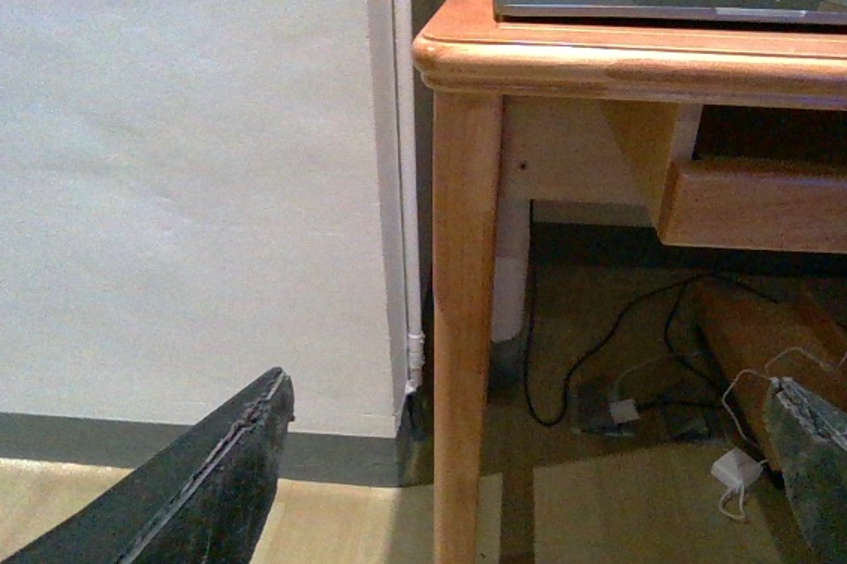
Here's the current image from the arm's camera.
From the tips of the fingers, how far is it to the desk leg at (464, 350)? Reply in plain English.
Distance from the fingertips to the desk leg at (464, 350): 12.9 inches.

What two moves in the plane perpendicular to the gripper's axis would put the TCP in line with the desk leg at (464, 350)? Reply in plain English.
Move the gripper 0.6 inches left and 7.6 inches down.

